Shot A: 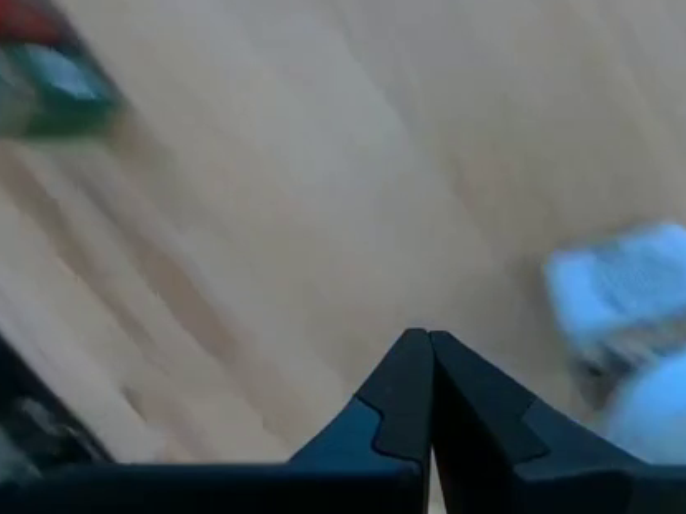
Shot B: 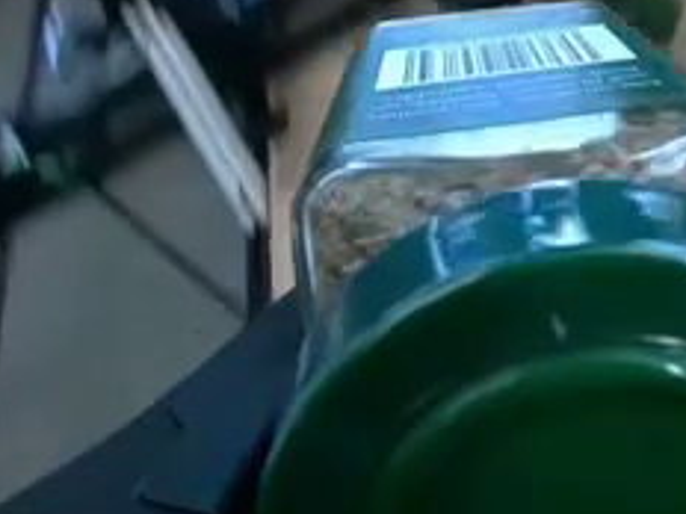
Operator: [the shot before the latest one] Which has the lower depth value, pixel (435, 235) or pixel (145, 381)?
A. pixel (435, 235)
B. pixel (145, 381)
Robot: A
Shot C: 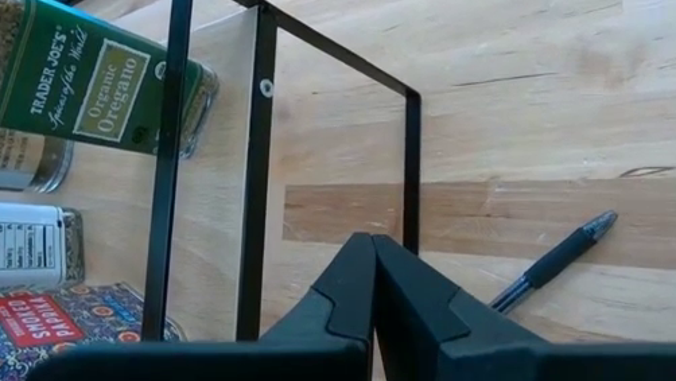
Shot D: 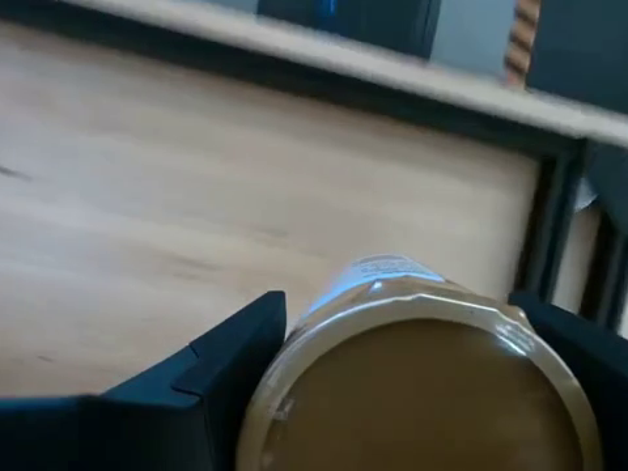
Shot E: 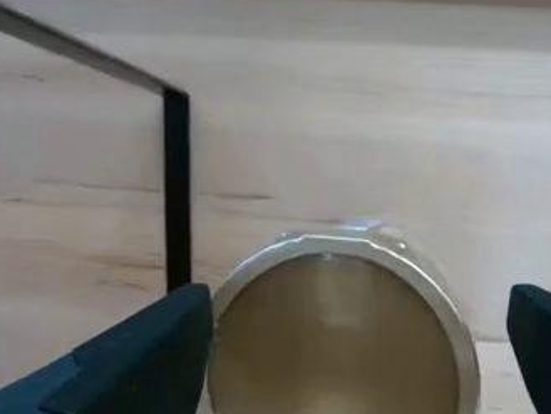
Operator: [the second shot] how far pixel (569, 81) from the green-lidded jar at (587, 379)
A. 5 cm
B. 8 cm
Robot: A
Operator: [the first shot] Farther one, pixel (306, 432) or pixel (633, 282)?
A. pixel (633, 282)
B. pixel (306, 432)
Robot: B
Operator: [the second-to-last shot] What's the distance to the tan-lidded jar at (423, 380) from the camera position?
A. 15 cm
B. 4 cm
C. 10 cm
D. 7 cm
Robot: D
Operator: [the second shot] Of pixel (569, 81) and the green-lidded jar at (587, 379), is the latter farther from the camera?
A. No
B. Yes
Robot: A
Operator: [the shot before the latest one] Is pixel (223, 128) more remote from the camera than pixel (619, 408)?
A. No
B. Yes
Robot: B
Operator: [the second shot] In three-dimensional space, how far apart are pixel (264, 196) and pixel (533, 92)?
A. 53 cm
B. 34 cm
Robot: A
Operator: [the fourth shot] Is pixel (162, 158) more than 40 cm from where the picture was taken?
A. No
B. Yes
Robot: A
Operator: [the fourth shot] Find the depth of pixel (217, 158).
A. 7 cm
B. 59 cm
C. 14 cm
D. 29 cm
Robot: D
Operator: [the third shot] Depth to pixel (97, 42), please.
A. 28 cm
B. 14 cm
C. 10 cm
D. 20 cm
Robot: B
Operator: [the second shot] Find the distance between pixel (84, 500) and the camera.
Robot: 6 cm
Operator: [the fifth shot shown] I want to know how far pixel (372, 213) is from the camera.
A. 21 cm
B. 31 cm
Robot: A
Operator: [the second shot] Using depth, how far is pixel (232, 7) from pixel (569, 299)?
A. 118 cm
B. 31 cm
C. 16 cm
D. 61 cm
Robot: D
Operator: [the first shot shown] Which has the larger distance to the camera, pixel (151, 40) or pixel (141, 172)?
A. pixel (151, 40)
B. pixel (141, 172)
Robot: B
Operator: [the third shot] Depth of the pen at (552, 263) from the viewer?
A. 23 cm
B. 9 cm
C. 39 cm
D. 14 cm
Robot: A
